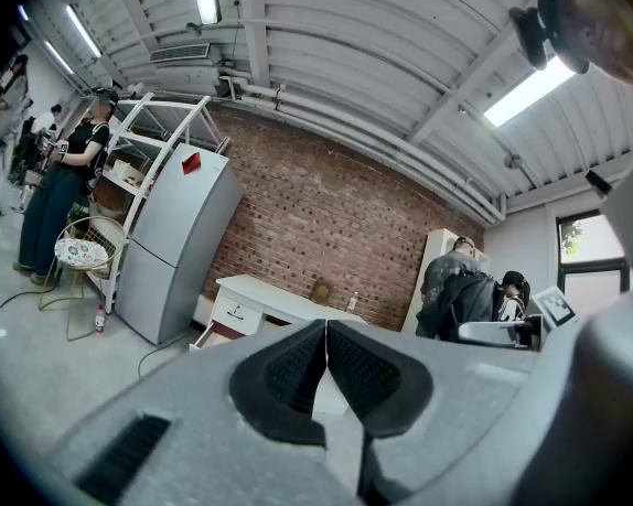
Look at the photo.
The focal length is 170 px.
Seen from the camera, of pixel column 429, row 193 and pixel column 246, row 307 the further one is pixel column 429, row 193.
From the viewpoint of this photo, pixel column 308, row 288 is 1.68m away.
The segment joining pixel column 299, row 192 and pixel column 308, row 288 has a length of 1.02m.
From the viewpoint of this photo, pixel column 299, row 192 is 1.72m away.
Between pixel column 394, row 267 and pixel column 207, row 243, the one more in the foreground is pixel column 207, row 243.
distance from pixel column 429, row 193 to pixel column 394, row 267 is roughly 1.19m
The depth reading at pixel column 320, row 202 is 1.74m.
